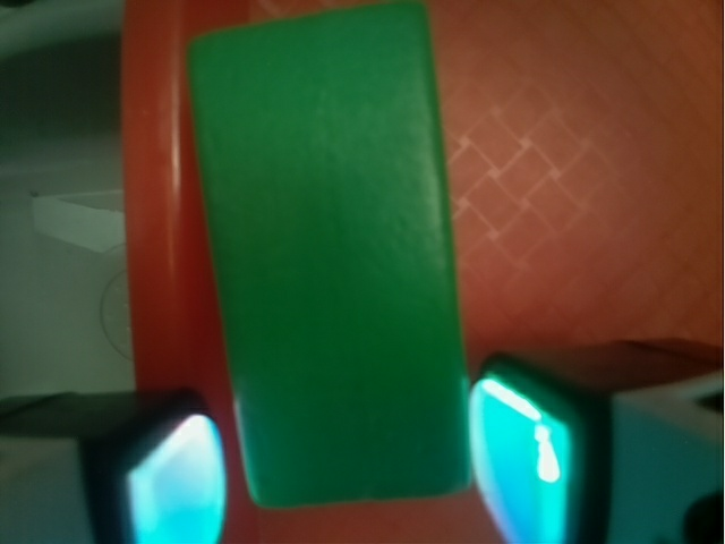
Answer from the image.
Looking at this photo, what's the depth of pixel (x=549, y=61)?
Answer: 6.6 cm
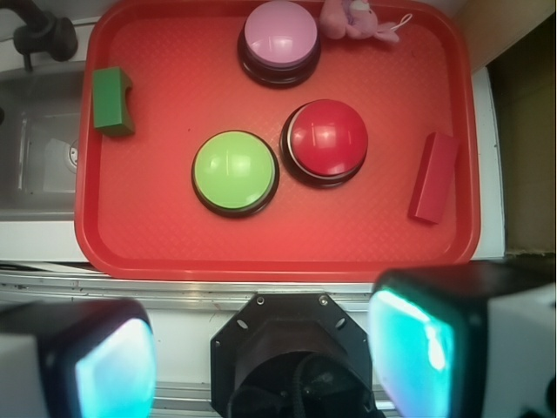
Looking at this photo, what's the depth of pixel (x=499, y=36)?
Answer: 25.4 cm
